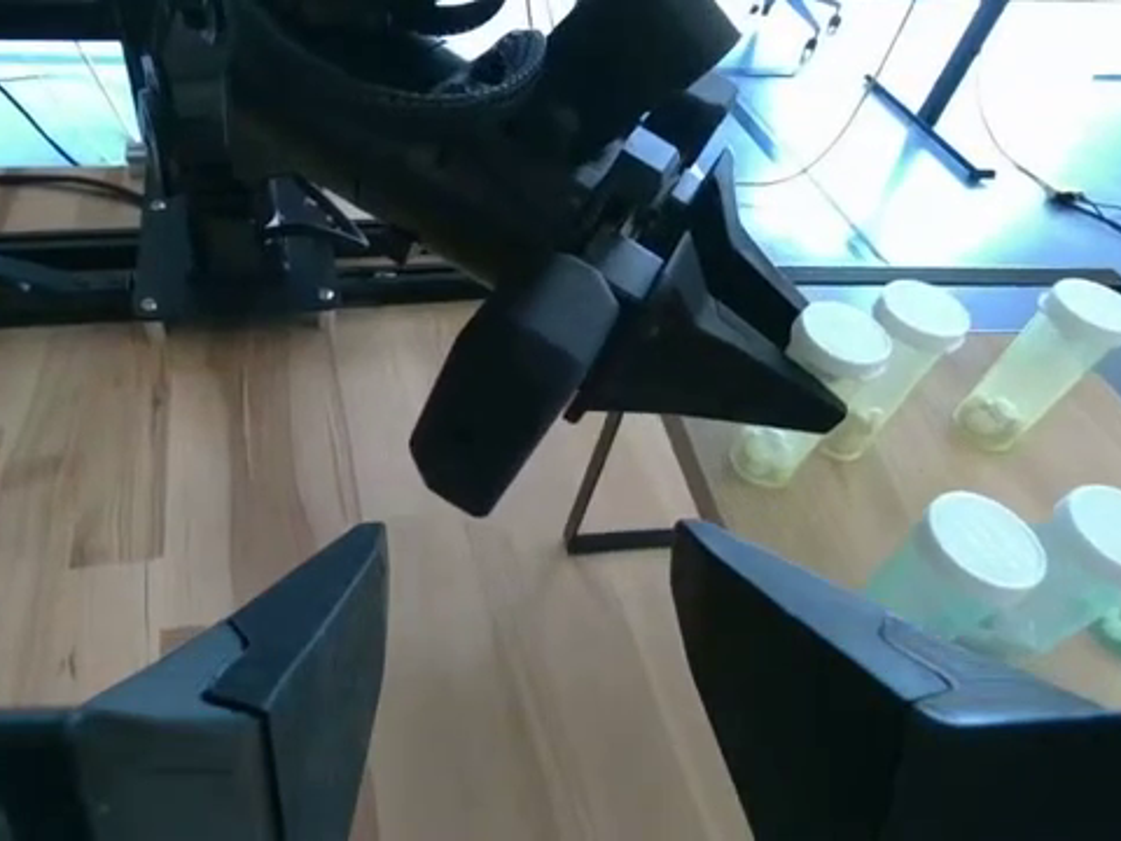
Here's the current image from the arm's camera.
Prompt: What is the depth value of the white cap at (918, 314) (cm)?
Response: 23.8

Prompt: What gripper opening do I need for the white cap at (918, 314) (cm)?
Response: 2.8

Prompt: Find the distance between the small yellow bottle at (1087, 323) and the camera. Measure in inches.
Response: 9.5

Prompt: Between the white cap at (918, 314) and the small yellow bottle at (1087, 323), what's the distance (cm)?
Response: 5.7

